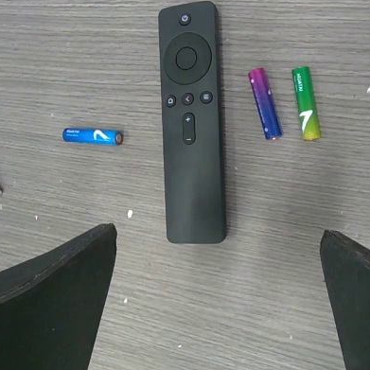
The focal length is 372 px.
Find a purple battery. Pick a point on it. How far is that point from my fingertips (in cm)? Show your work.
Where the fingertips would meet: pixel (216, 235), depth ≈ 14.9 cm
Purple battery: pixel (265, 103), depth ≈ 22.0 cm
Ahead = object depth − fingertip depth = 22.0 − 14.9 = 7.1 cm
Right of the fingertips ≈ 2.8 cm
Down from the fingertips ≈ -7.0 cm
Straight-line distance = √(ahead² + right² + down²) = √(7.1² + 2.8² + (-7.0)²) = 10.4 cm
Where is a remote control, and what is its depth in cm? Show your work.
Location: (192, 125)
Opposite edges: (187, 4), (196, 242)
Size in pixels = √((196 − 187)² + (242 − 4)²) = 238 px
Real size ≈ 14.8 cm
Depth = focal length × real size ÷ size in pixels = 372 × 14.8 ÷ 238 = 23.1 cm
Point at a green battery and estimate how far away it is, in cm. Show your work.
Location: (305, 103)
Opposite edges: (300, 67), (312, 140)
Size in pixels = √((312 − 300)² + (140 − 67)²) = 74 px
Real size ≈ 4.3 cm
Depth = focal length × real size ÷ size in pixels = 372 × 4.3 ÷ 74 = 21.6 cm
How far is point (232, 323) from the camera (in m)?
0.24
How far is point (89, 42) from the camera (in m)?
0.26
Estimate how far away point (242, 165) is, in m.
0.23
